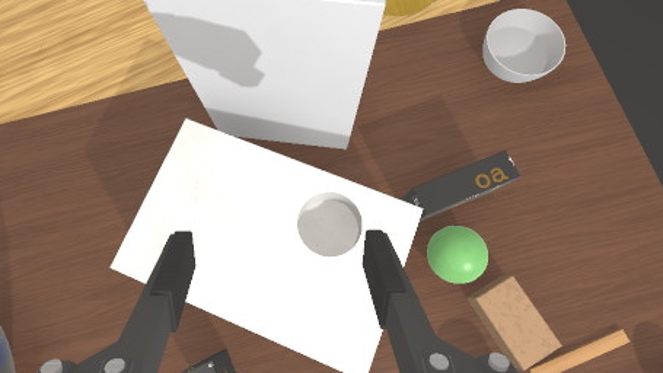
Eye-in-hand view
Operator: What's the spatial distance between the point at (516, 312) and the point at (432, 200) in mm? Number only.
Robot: 102
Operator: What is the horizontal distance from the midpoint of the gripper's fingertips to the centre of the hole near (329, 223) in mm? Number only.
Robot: 36
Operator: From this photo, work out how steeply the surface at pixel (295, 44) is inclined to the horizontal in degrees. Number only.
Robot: 90
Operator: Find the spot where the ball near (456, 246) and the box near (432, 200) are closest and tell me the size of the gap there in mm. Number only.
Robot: 12
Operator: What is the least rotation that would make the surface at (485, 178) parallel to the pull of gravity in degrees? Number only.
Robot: 90
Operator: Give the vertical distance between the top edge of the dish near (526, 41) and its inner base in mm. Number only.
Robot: 19
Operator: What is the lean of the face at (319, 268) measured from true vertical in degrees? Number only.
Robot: 90
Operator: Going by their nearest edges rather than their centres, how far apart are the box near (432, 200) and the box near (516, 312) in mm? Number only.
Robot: 63
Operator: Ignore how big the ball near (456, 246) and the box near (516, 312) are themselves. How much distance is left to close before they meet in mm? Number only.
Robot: 12
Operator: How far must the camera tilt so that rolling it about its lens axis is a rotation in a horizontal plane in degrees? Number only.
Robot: 14
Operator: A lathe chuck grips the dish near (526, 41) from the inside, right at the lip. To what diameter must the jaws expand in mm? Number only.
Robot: 64
